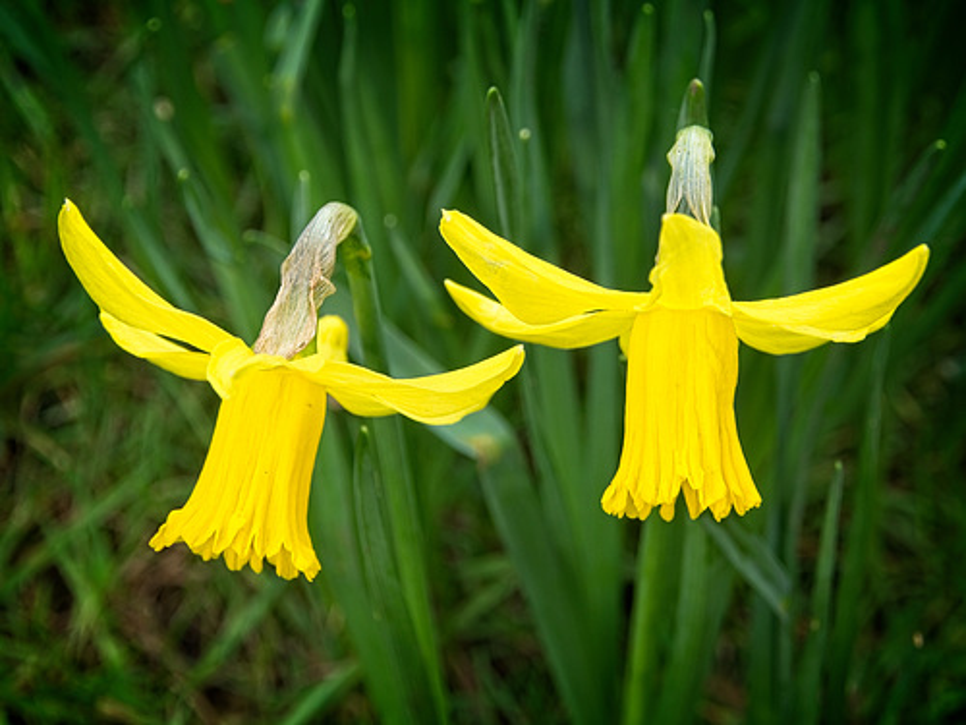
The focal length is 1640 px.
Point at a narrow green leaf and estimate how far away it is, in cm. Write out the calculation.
Location: (503, 165)
Edge pixels: (493, 87), (512, 238)
Span in the image = sqrt((512 - 493)^2 + (238 - 87)^2) = 152 px
True span: about 2.8 cm
Depth = focal length * true span / span in the image = 1640 * 2.8 / 152 = 30.2 cm
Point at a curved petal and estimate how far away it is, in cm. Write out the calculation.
Location: (528, 277)
Edge pixels: (439, 229), (636, 308)
Span in the image = sqrt((636 - 439)^2 + (308 - 229)^2) = 212 px
True span: about 3.2 cm
Depth = focal length * true span / span in the image = 1640 * 3.2 / 212 = 24.8 cm
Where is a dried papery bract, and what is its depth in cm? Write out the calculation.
Location: (306, 283)
Edge pixels: (273, 354), (340, 203)
Span in the image = sqrt((340 - 273)^2 + (354 - 203)^2) = 165 px
True span: about 2.7 cm
Depth = focal length * true span / span in the image = 1640 * 2.7 / 165 = 26.8 cm
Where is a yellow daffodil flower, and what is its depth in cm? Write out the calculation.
Location: (673, 345)
Edge pixels: (449, 290), (881, 325)
Span in the image = sqrt((881 - 449)^2 + (325 - 290)^2) = 433 px
True span: about 6.8 cm
Depth = focal length * true span / span in the image = 1640 * 6.8 / 433 = 25.8 cm
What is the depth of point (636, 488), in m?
0.260
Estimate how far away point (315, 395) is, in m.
0.264
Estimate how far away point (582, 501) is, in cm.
34.9
